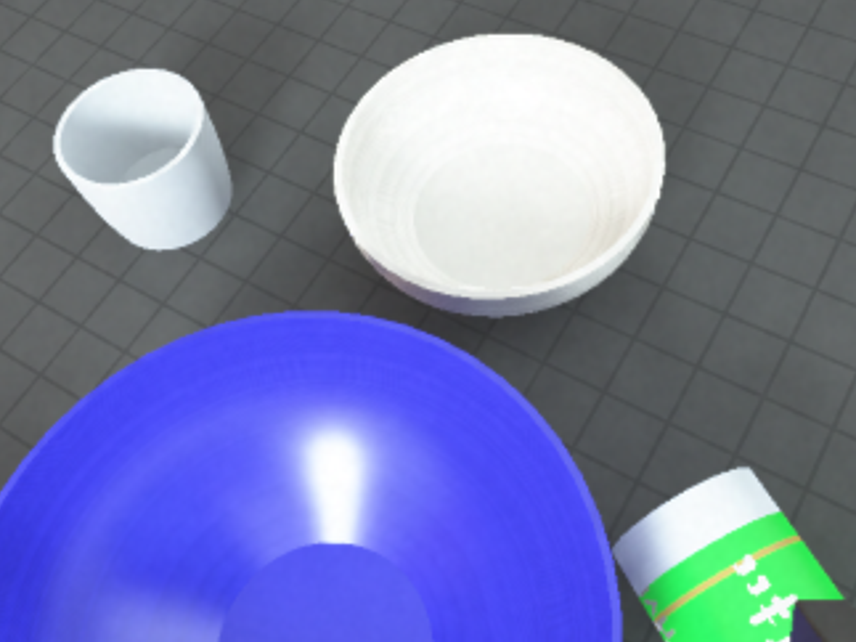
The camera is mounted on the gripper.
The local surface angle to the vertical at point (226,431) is 41 degrees.
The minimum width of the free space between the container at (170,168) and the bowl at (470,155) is 5.2 cm.
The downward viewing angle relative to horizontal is 61 degrees.
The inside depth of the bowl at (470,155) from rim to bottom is 3.6 cm.
